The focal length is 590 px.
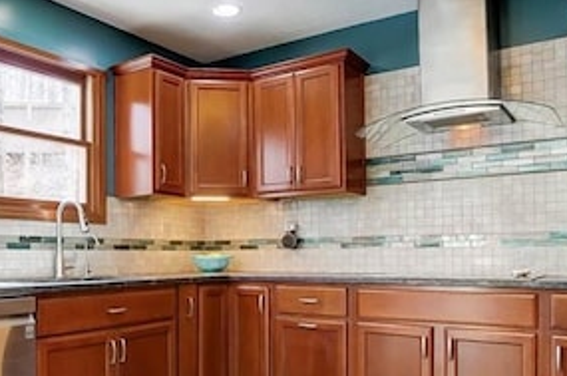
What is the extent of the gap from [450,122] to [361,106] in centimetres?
65

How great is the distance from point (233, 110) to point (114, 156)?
0.88 m

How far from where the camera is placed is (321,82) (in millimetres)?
3913

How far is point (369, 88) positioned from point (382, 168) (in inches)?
21.1

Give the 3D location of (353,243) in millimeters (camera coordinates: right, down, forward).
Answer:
(435, 380, 4030)

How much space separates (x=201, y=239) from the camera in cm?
454

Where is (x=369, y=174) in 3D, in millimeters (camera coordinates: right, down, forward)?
(526, -74, 4050)

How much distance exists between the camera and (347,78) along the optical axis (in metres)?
3.92

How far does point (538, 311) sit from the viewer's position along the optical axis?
293 cm

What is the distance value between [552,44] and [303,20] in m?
1.42

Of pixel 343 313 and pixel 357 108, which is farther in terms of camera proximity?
pixel 357 108

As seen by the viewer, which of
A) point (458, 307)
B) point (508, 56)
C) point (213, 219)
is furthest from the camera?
point (213, 219)

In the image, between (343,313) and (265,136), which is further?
(265,136)

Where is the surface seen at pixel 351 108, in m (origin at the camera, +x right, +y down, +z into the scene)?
(0.39, -0.48, 3.94)

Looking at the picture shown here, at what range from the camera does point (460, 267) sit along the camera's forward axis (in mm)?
3690

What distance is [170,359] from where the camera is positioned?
10.5ft

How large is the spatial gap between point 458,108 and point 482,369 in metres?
1.37

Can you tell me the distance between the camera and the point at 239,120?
13.6 ft

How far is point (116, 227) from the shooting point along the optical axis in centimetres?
375

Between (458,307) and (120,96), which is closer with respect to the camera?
(458,307)

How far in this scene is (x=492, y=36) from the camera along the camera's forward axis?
3632 millimetres

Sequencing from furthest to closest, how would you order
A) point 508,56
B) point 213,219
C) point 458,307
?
point 213,219, point 508,56, point 458,307

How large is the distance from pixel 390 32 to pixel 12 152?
8.08 feet
